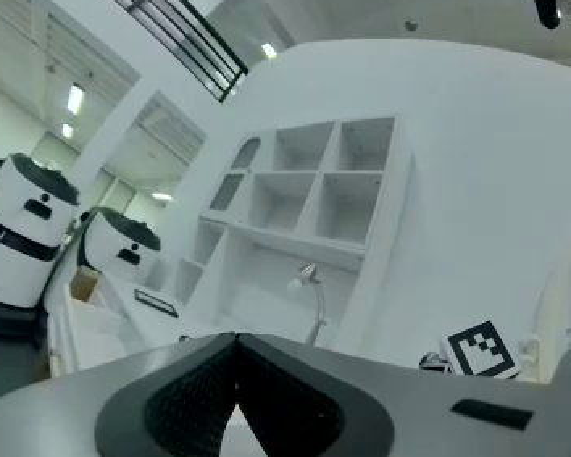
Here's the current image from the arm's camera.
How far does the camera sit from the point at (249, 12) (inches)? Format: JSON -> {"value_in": 122.2}
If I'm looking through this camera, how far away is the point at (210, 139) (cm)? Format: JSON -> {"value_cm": 239.2}
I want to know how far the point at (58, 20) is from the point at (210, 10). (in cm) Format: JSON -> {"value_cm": 200.0}
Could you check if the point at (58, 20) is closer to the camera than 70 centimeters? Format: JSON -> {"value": false}
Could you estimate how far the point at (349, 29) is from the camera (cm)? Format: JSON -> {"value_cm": 374.0}
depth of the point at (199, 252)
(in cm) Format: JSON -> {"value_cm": 135.1}
